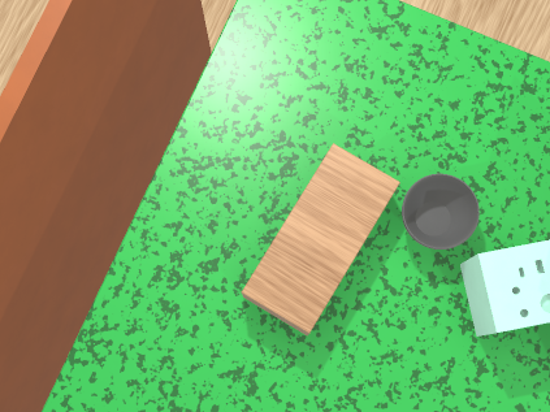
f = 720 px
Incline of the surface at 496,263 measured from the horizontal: 0°
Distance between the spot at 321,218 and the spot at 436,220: 0.14 m
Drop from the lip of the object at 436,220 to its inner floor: 0.04 m
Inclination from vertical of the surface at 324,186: 90°
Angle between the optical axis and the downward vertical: 13°
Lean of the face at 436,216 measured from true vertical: 90°
